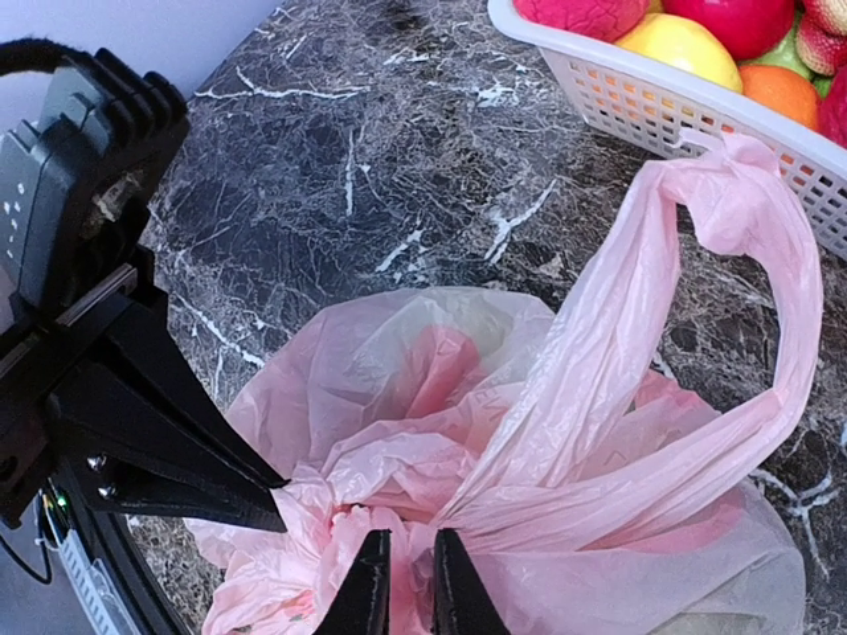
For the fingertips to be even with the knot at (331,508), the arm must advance 2.1 cm.
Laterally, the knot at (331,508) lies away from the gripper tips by 2.3 cm left.
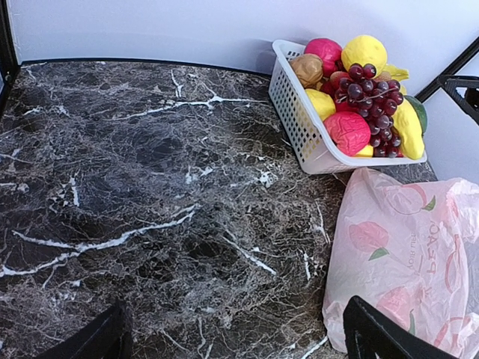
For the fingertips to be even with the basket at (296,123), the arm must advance 34.2 cm.
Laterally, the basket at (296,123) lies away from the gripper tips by 9.7 cm right.
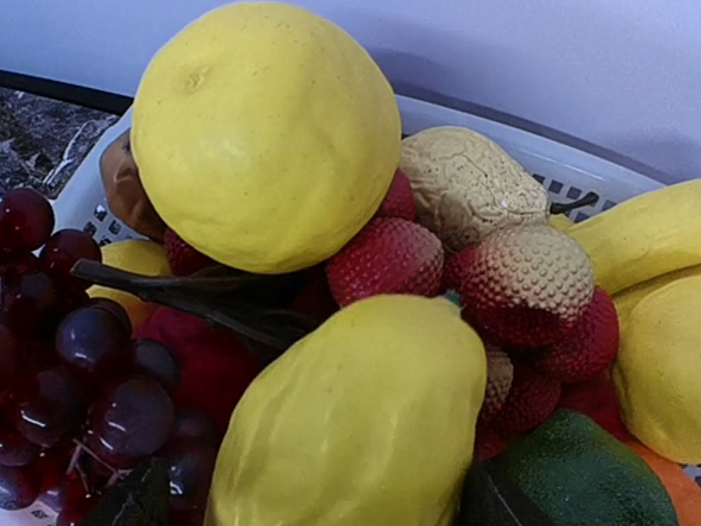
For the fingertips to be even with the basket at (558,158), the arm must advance 15.0 cm.
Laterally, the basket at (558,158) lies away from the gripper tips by 11.9 cm right.
